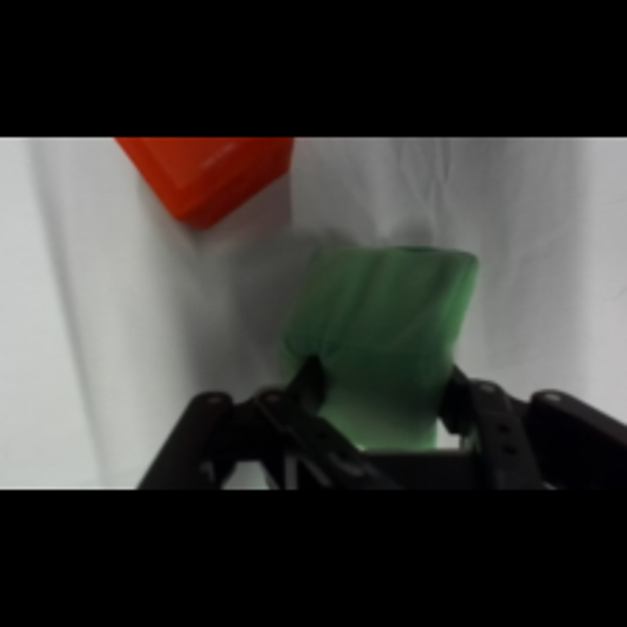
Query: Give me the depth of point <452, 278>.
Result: 0.129 meters
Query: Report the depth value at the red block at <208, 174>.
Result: 0.119 meters
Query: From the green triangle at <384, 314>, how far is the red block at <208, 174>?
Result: 0.082 meters
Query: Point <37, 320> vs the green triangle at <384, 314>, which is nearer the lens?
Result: the green triangle at <384, 314>
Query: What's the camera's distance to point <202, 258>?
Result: 0.172 meters
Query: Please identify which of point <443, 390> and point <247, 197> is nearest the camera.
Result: point <443, 390>
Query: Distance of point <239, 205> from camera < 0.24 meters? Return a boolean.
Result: true
